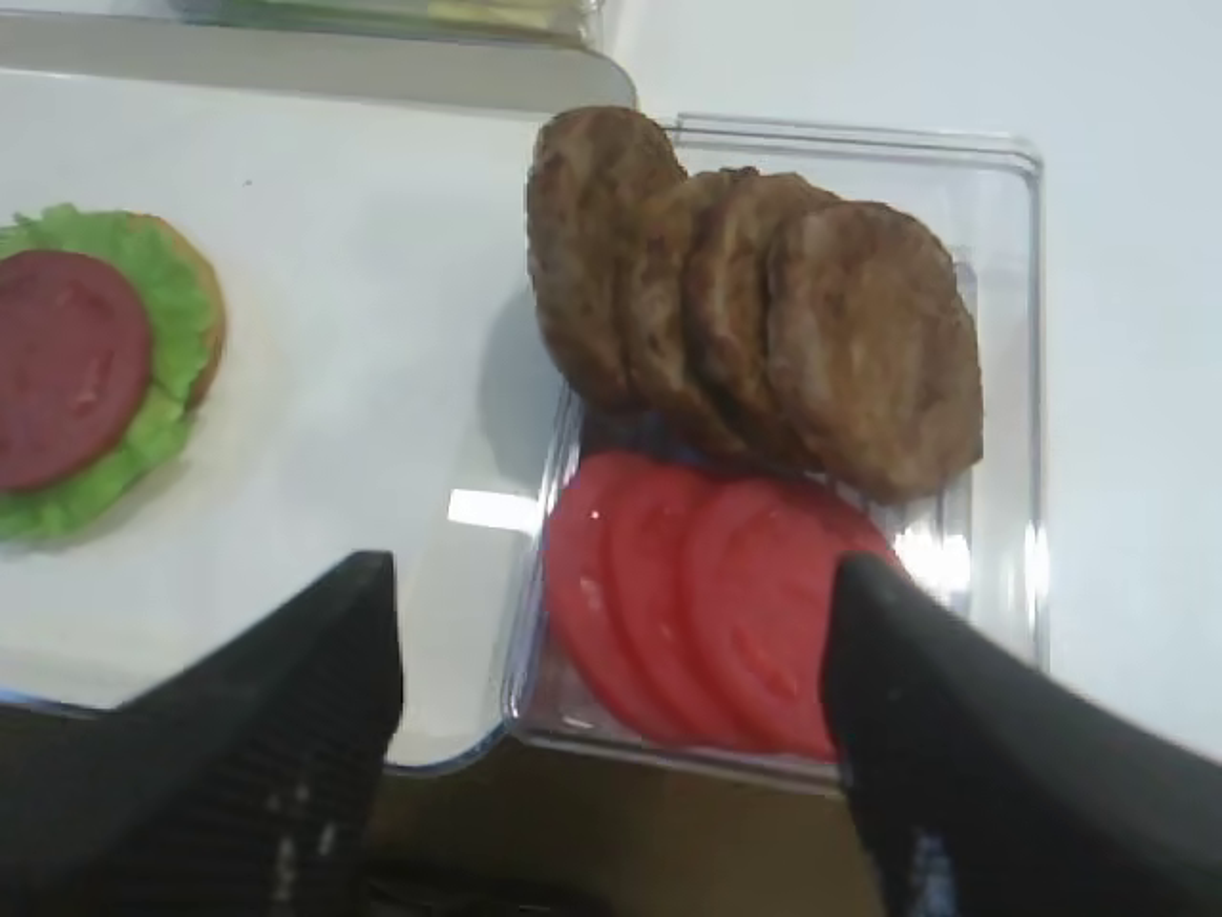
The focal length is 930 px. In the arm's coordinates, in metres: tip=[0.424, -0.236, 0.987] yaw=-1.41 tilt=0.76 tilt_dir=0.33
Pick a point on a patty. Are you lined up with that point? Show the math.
Patty: at (875, 346)
Where the gripper would land, going straight down: (682, 702)
Error right in the image: about 0.057 m
Error up in the image: about 0.099 m
Image right, in the arm's axes = (cos(yaw), sin(yaw)) = (cos(-1.41), sin(-1.41)) = (0.160, -0.987)
Image up, in the arm's axes = (-sin(yaw), cos(yaw)) = (0.987, 0.160)
Move = error right * image right + error up * image up = 0.057 * (0.160, -0.987) + 0.099 * (0.987, 0.160) = (0.107, -0.040) m
Target = tip + move = (0.424, -0.236) + (0.107, -0.040) = (0.531, -0.276) m
Distance to move = sqrt(0.107^2 + (-0.040)^2) = 0.114 m
Lined up (within 0.02 m)? 0.114 >= 0.02, so no
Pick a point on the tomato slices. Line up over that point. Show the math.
Tomato slices: at (716, 600)
Where the gripper would land, going straight down: (682, 702)
Error right in the image: about 0.009 m
Error up in the image: about 0.026 m
Image right, in the arm's axes = (cos(yaw), sin(yaw)) = (cos(-1.41), sin(-1.41)) = (0.160, -0.987)
Image up, in the arm's axes = (-sin(yaw), cos(yaw)) = (0.987, 0.160)
Move = error right * image right + error up * image up = 0.009 * (0.160, -0.987) + 0.026 * (0.987, 0.160) = (0.027, -0.005) m
Target = tip + move = (0.424, -0.236) + (0.027, -0.005) = (0.451, -0.241) m
Distance to move = sqrt(0.027^2 + (-0.005)^2) = 0.027 m
Already lined up (within 0.02 m)? 0.027 >= 0.02, so no
